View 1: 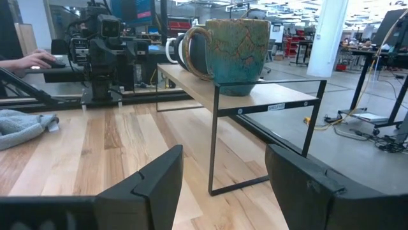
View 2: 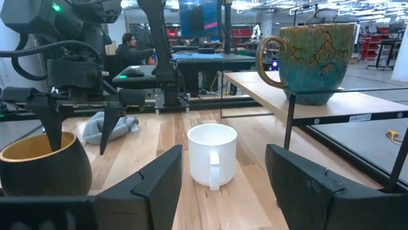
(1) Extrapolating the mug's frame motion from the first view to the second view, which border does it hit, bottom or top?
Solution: bottom
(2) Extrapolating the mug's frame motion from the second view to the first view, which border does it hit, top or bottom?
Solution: top
